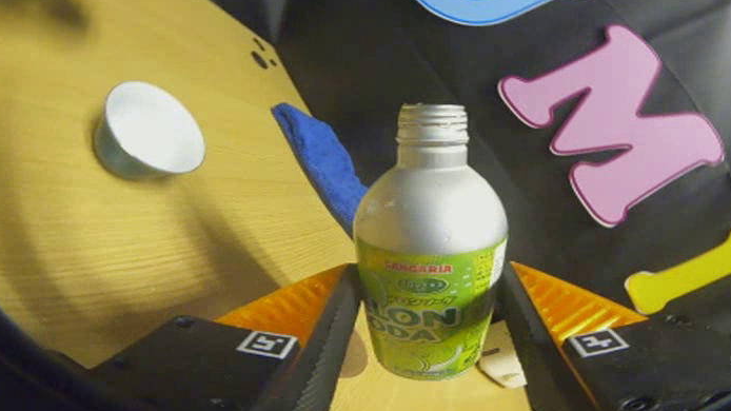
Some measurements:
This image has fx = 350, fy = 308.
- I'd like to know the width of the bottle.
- ~2.2 inches
